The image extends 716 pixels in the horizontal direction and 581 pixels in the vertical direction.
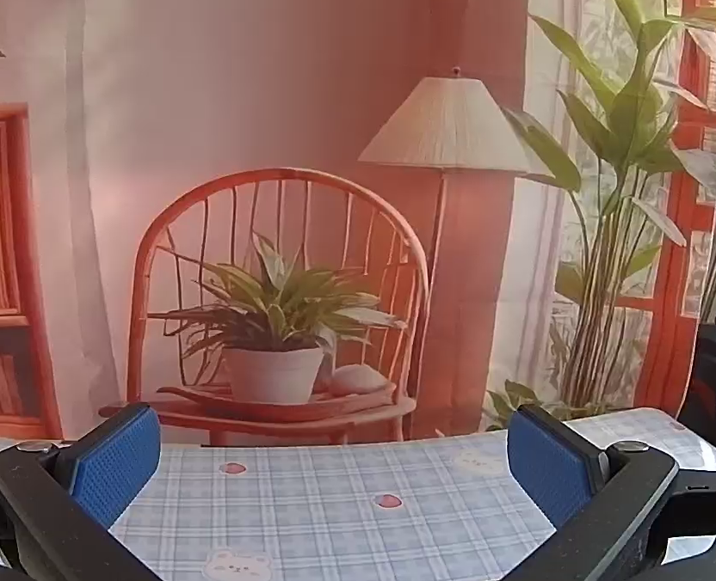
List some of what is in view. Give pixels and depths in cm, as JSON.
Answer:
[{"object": "table", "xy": [343, 504], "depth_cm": 64.5}, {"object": "printed backdrop", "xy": [301, 21], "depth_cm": 71.0}]

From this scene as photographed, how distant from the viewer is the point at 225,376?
2.809ft

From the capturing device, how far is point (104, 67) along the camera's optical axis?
68.4cm

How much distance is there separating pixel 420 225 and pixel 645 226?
0.359 metres

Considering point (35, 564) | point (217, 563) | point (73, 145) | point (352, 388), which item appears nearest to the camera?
point (35, 564)

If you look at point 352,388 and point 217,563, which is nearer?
point 217,563

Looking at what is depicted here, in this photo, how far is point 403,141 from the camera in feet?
2.583

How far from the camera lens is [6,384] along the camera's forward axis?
2.601 ft

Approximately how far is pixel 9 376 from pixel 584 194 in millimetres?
838

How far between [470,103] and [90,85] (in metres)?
0.466

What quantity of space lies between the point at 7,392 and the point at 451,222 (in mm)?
652

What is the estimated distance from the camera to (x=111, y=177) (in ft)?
2.403

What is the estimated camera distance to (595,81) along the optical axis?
2.650 ft

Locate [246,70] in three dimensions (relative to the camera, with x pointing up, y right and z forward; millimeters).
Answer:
(256, -129, 719)

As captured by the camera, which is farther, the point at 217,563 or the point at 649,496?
the point at 217,563

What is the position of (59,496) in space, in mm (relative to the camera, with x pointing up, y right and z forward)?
(-29, -41, 80)

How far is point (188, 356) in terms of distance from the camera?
2.748ft

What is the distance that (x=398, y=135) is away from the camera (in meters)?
0.783
